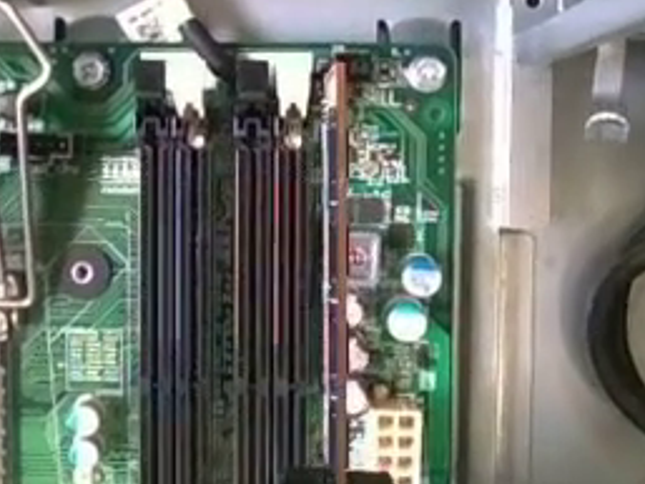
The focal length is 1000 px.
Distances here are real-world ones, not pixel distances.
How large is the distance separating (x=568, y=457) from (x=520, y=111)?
0.269 ft

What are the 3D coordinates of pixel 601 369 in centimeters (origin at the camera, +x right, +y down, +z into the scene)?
(6.2, 2.9, 22.7)

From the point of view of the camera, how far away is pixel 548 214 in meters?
0.22

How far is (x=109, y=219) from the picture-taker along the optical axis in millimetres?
213

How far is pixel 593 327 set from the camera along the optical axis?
22.7 centimetres

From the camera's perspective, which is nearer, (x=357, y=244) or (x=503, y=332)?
(x=357, y=244)

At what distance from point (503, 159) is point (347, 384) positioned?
0.06 metres

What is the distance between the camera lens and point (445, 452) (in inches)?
8.63

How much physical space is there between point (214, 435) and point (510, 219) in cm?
7.9

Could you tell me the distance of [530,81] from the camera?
0.22 m

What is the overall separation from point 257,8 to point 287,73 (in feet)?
0.10

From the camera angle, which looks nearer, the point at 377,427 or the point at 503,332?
the point at 377,427

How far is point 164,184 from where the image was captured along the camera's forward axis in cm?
20.7

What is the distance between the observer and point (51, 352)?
21.5cm

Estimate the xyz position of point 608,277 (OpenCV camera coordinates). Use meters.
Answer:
(0.064, 0.008, 0.226)

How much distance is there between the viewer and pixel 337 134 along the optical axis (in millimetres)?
207
